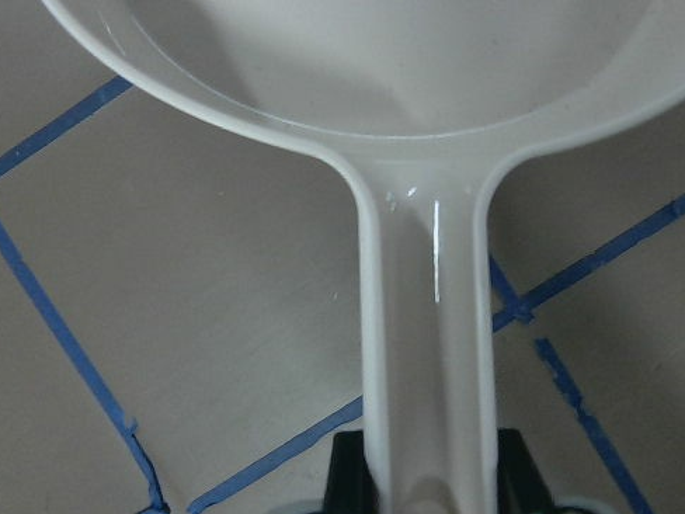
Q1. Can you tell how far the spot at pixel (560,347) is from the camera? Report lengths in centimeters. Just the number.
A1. 38.1

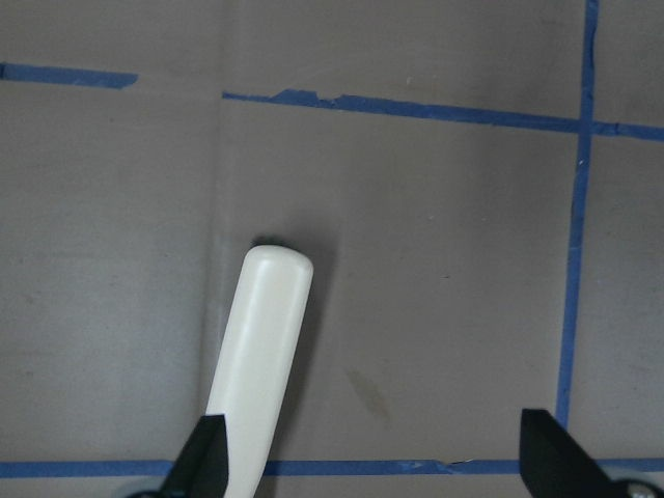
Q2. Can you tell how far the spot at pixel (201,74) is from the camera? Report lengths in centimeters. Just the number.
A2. 30.9

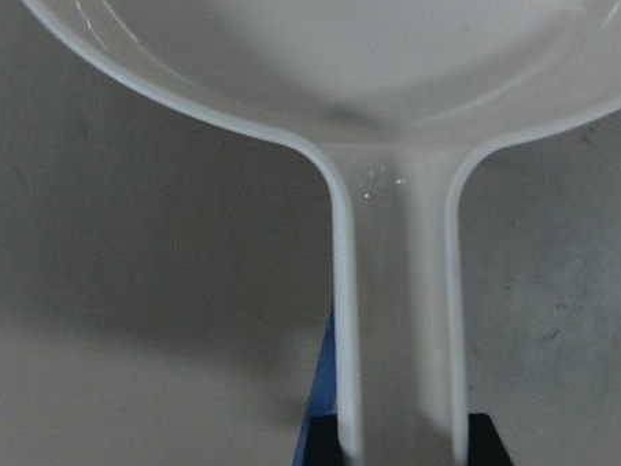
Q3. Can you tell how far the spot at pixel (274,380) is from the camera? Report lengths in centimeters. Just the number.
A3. 23.8

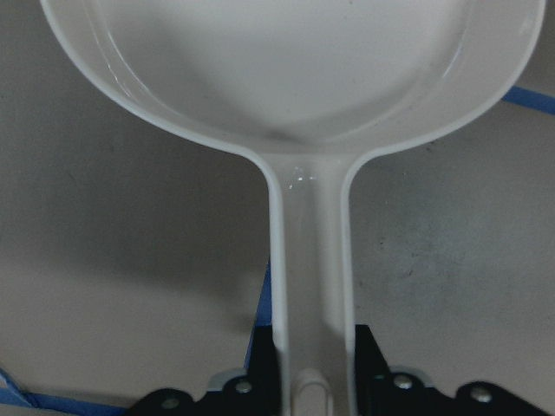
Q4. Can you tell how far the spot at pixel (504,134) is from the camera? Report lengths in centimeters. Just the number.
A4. 24.0

